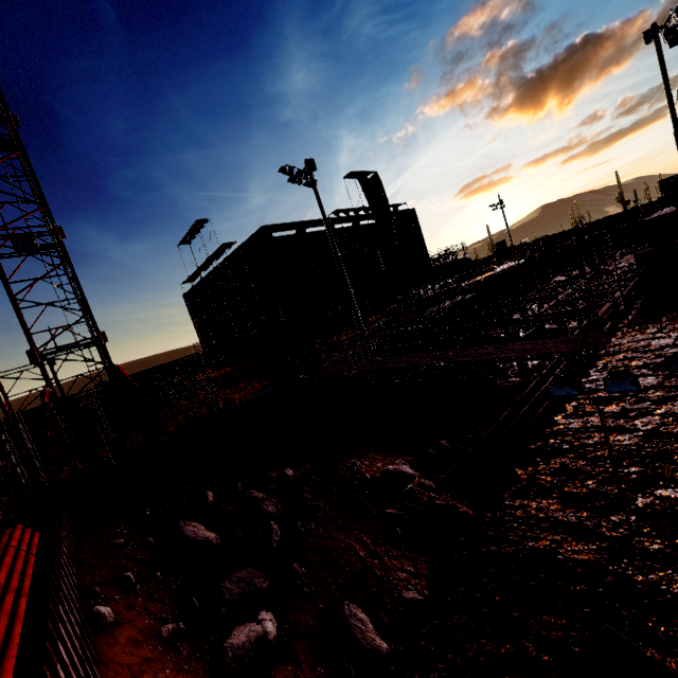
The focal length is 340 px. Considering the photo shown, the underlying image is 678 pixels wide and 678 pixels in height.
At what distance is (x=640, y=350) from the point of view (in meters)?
6.77

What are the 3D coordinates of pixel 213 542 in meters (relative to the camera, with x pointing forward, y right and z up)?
(9.65, -3.57, -5.80)

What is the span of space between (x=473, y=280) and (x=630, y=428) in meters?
45.4

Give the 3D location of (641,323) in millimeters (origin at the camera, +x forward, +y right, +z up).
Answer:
(8016, 7151, 363)

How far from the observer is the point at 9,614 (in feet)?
13.4

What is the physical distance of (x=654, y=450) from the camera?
12.9 ft

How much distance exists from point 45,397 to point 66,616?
11407 millimetres

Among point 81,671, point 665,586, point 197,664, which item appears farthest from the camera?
point 197,664

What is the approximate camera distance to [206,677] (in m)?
6.79

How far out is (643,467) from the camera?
148 inches

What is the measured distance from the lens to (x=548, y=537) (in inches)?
130

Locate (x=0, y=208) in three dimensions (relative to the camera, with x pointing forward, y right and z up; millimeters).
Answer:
(15875, -15850, 6127)

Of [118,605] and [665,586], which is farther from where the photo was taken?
[118,605]

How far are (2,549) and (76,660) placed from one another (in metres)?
2.25

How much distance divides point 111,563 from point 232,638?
166 inches

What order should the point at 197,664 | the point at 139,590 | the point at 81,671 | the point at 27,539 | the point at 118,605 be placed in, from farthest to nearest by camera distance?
1. the point at 139,590
2. the point at 118,605
3. the point at 197,664
4. the point at 27,539
5. the point at 81,671

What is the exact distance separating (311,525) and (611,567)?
1009cm

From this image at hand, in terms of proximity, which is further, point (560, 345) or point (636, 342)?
point (560, 345)

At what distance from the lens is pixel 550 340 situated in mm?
9062

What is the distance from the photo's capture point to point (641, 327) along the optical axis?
793 cm

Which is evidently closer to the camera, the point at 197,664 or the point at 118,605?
the point at 197,664

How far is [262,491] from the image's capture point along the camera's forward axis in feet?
42.0

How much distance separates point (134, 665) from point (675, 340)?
1222cm
